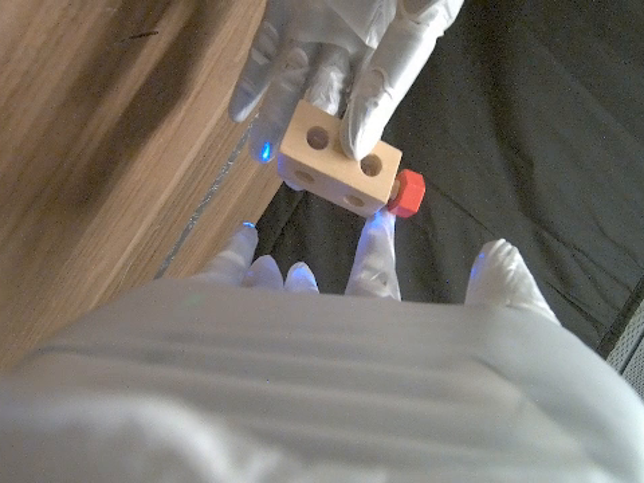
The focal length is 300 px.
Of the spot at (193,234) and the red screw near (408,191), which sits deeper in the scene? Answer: the spot at (193,234)
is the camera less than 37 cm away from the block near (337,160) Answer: yes
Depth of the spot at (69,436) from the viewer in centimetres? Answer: about 5.2 cm
